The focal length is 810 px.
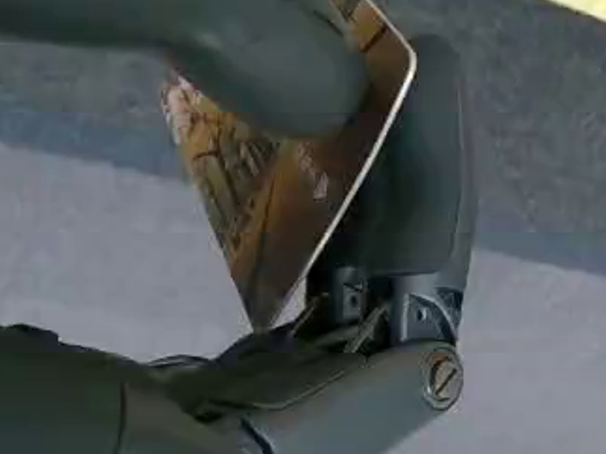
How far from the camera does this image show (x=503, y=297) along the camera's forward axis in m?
1.72

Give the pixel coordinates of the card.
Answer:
[301,175]

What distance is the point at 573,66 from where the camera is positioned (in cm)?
111.8

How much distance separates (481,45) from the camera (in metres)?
1.08

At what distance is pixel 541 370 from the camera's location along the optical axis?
2.01m

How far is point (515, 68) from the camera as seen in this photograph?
1115mm

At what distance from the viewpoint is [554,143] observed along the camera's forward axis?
1257 mm

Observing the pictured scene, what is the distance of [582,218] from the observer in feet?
4.75

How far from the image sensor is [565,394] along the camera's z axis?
212.7 centimetres

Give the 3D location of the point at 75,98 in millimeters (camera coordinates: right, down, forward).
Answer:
(-348, -201, 1283)
